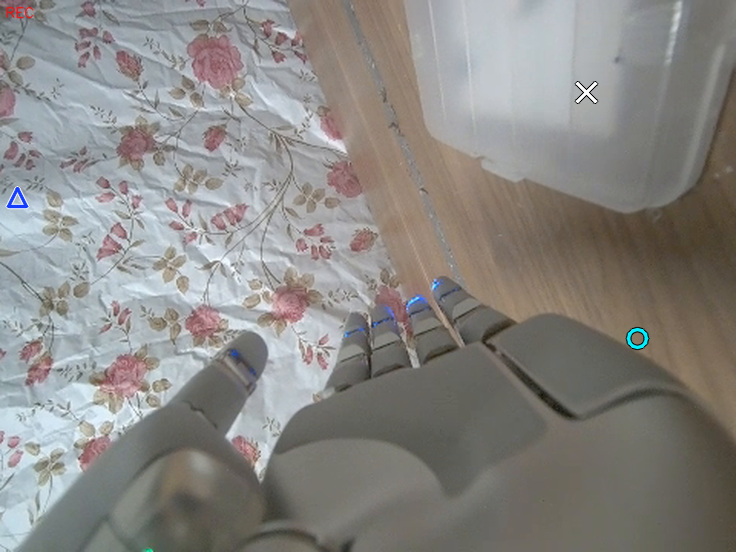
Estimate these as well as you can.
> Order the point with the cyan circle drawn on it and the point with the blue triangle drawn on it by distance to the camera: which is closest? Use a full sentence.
Of the point with the cyan circle drawn on it and the point with the blue triangle drawn on it, the camera is closer to the point with the cyan circle drawn on it.
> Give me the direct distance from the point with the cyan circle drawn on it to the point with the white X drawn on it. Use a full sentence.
The vector from the point with the cyan circle drawn on it to the point with the white X drawn on it has a length of 9.1 cm.
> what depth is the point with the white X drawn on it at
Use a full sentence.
From the look of it, the point with the white X drawn on it is 9.6 cm from the camera.
